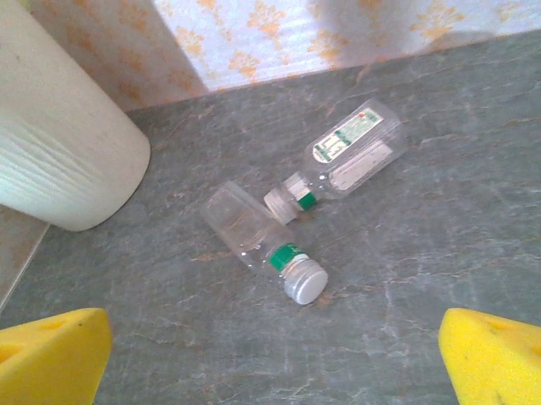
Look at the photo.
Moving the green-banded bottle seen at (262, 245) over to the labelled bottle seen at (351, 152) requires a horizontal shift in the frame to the right.
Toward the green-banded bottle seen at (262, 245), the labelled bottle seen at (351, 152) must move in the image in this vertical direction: down.
